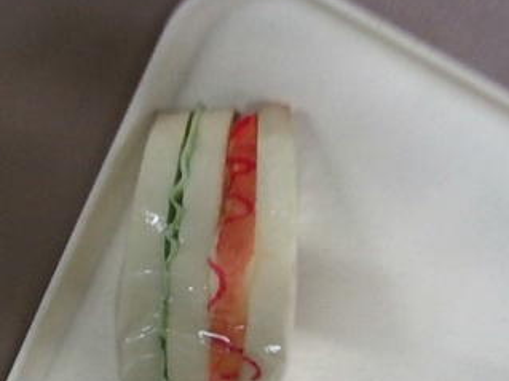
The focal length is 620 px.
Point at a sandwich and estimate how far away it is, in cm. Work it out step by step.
Position in the image: (209, 318)
Edge pixels: (117, 325), (289, 335)
Span in the image = sqrt((289 - 117)^2 + (335 - 325)^2) = 172 px
True span: about 4.7 cm
Distance from the camera = focal length * true span / span in the image = 620 * 4.7 / 172 = 16.9 cm
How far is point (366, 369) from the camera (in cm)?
23.9
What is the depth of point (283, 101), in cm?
21.4
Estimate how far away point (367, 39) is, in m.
0.208
